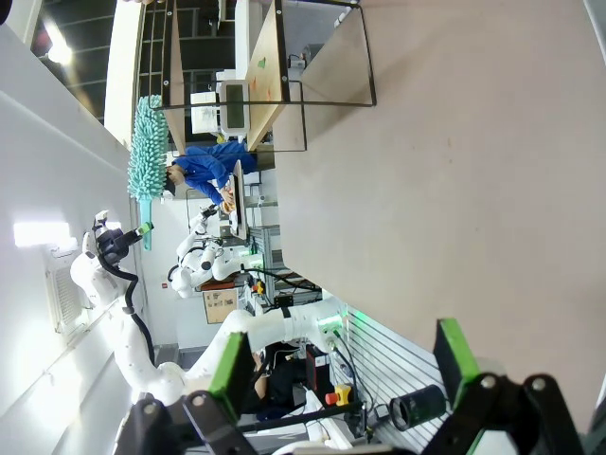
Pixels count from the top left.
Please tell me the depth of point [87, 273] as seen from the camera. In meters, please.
0.82
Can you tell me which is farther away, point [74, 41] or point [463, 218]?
point [74, 41]
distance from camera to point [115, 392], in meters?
3.60
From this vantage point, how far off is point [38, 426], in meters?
1.78
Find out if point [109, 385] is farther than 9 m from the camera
No
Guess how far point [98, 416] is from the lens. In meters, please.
2.93
